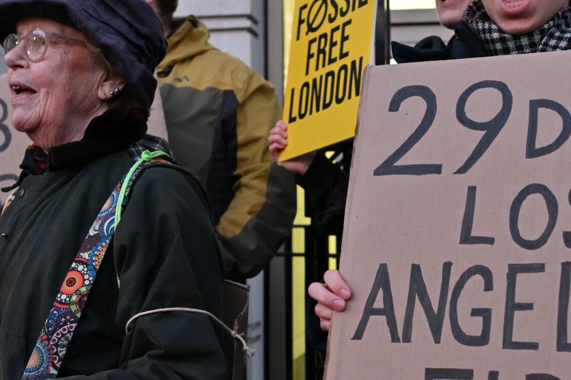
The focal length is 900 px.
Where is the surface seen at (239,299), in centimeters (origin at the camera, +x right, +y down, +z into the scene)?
(-12, 28, 232)

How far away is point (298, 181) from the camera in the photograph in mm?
2634

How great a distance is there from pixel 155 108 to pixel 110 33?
3.04ft

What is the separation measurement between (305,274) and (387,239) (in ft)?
6.72

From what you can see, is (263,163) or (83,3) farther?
(263,163)

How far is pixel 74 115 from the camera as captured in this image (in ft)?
6.48

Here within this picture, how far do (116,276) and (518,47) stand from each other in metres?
0.89

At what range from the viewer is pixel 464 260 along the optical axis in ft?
4.79

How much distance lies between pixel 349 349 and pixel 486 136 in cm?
43

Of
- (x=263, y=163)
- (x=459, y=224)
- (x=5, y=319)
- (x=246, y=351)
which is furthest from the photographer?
(x=263, y=163)

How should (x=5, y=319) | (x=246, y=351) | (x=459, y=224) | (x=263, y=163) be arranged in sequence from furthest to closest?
(x=263, y=163), (x=246, y=351), (x=5, y=319), (x=459, y=224)

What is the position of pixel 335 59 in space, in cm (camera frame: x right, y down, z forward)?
(14, -36, 249)

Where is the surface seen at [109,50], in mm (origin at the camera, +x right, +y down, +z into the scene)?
(-361, -288, 1923)

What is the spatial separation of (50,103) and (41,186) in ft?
0.60

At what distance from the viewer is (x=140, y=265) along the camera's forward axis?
1720 mm

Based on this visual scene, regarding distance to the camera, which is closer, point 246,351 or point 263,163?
point 246,351

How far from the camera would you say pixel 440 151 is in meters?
1.54

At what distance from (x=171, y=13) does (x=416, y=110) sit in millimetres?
1785

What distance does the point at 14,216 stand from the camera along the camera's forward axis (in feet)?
6.52

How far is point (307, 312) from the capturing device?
2.83 meters

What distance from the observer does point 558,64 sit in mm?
1504

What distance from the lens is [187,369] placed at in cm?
167

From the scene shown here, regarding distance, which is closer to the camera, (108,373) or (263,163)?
(108,373)
